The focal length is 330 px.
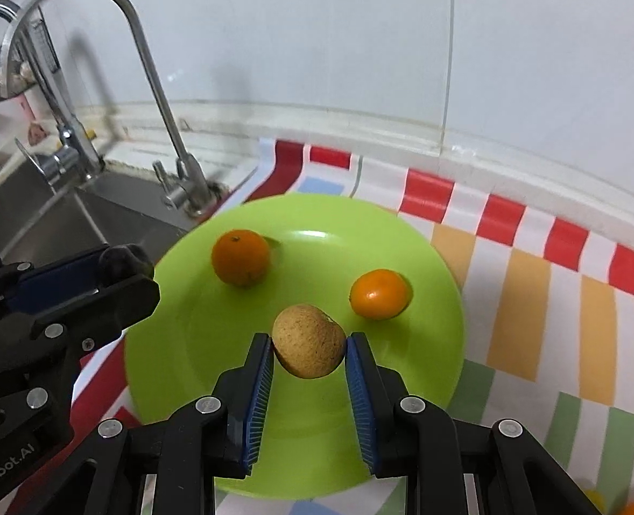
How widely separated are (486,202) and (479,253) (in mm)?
48

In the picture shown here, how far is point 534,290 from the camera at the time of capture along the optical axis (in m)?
0.212

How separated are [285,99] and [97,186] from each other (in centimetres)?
32.1

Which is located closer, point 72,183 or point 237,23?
point 237,23

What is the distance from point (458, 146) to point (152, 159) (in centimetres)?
37.9

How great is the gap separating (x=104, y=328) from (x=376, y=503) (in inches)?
6.12

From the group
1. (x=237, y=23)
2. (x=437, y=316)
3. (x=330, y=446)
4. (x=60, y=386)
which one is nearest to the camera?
(x=60, y=386)

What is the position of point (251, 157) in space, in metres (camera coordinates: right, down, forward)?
(-0.074, -0.112, 0.357)

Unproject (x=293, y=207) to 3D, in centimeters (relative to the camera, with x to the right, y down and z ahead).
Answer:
(-1.9, -4.0, 26.6)

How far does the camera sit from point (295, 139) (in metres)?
0.316

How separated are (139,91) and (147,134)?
0.226ft

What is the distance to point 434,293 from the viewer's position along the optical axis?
0.202 metres

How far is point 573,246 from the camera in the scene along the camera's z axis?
22.3 centimetres

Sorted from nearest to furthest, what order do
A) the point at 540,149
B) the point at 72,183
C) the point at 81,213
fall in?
the point at 540,149 < the point at 81,213 < the point at 72,183

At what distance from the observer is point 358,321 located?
209mm

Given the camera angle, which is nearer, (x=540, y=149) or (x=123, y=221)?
(x=540, y=149)

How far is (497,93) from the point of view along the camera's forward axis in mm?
205

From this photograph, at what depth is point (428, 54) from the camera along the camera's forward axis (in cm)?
20.9

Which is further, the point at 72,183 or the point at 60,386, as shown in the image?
the point at 72,183

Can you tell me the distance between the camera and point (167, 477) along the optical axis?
0.169 ft

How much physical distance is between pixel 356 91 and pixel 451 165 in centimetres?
10.5

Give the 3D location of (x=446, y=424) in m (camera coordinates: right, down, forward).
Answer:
(0.032, 0.041, 0.069)

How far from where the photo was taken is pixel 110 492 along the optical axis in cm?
4.4
